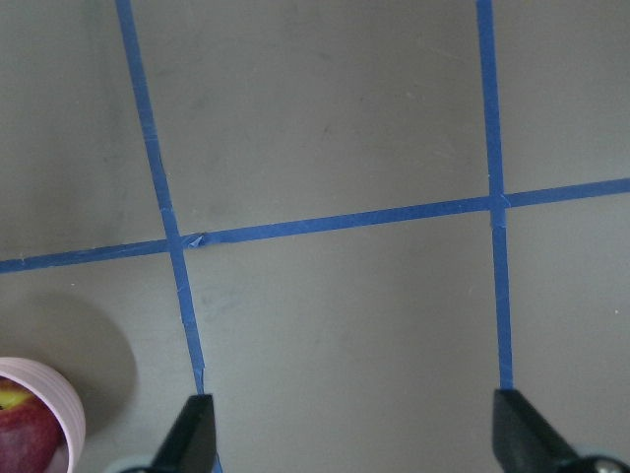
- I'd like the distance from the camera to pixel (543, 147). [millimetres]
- 314 millimetres
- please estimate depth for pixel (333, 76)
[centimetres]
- 30.9 centimetres
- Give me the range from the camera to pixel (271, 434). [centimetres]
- 37.0 centimetres
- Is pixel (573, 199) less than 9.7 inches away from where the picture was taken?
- no
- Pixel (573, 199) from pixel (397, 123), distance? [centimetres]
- 13.5 centimetres
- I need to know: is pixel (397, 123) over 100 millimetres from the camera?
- yes
